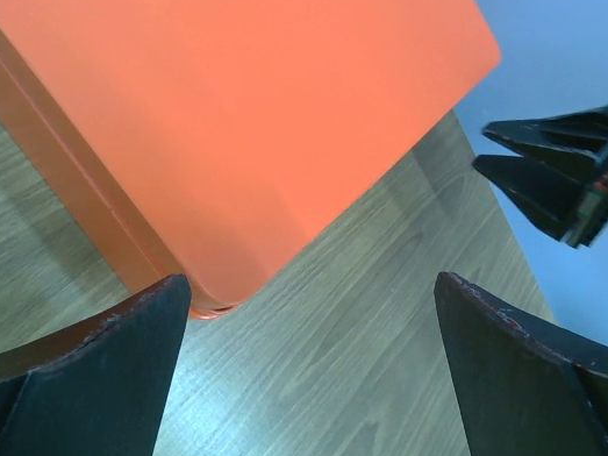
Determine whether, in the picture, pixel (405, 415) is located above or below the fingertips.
In the picture, pixel (405, 415) is below the fingertips.

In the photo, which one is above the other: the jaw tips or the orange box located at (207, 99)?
The orange box located at (207, 99) appears above the jaw tips in the photo.

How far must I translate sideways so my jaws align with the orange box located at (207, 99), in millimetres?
From here, 43 millimetres left.

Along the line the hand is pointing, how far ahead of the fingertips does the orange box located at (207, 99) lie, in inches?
The orange box located at (207, 99): 3.2 inches.

